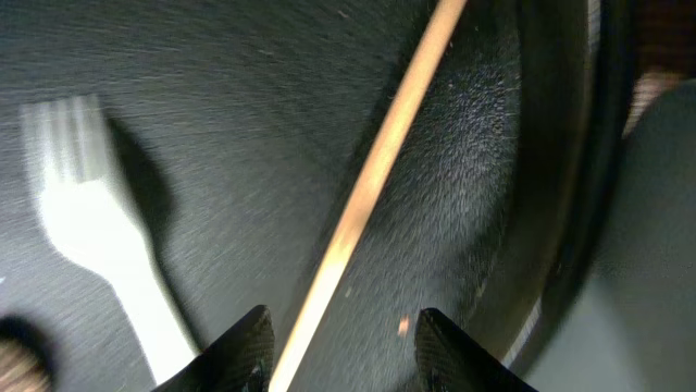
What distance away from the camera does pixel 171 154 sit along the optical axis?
4.23 inches

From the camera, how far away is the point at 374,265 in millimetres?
119

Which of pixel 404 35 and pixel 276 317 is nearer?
pixel 404 35

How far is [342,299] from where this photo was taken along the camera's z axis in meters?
0.126

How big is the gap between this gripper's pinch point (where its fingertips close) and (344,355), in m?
0.049

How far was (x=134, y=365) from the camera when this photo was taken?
145 millimetres

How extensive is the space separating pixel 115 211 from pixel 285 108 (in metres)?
0.065

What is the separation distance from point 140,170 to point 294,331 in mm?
77

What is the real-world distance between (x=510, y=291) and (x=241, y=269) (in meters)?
0.091

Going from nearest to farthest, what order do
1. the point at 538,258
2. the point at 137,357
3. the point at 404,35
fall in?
the point at 404,35 → the point at 538,258 → the point at 137,357

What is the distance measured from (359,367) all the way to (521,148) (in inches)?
3.93

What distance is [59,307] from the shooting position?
135mm

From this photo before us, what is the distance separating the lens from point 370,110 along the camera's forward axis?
99 millimetres

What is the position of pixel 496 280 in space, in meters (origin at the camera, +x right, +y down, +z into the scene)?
(0.050, 0.028, 0.117)

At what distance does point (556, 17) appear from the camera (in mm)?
87

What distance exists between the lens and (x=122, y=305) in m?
0.132

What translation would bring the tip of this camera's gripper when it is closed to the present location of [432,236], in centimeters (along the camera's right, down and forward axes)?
(2.8, -2.2, 1.9)

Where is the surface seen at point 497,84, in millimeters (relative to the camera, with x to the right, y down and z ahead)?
(41, -29, 93)

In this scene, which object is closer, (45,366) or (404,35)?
(404,35)

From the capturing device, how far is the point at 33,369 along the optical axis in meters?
0.147

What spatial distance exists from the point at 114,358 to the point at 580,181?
0.184 m

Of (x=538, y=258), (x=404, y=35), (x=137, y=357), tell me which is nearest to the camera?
(x=404, y=35)

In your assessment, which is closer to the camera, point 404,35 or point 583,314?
point 404,35

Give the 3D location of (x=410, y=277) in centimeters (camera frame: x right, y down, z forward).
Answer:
(2.2, 2.8, 12.0)

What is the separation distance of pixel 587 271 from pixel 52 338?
20.0 cm

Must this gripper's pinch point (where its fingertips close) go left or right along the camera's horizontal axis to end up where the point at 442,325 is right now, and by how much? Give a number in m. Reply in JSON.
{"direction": "right", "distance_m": 0.022}

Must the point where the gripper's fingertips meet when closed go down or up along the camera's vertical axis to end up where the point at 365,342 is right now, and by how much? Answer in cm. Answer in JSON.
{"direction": "down", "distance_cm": 2.1}
